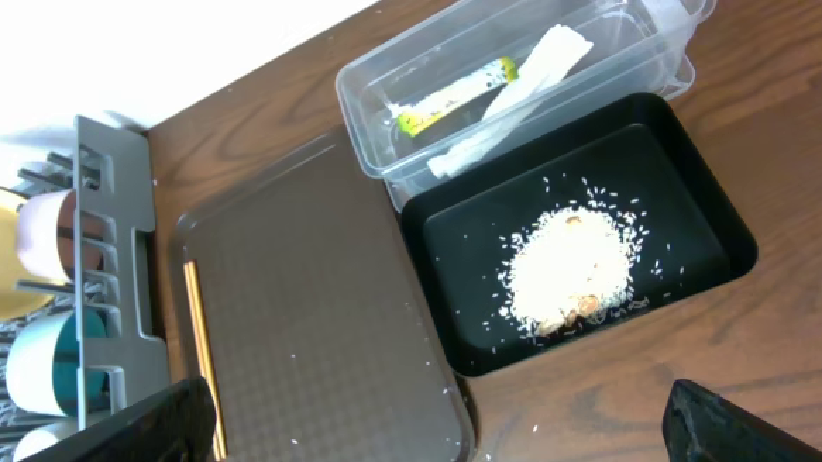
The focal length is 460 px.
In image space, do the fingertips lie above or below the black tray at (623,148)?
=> The fingertips appear below the black tray at (623,148) in the camera image.
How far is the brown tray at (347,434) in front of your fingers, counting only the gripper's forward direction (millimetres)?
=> Around 270mm to go.
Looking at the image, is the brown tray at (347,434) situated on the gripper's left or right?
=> Left.
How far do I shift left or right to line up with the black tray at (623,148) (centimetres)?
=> Should be 18.4cm to the right.
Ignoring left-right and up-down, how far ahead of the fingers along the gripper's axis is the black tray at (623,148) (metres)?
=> I'd say 0.376m.
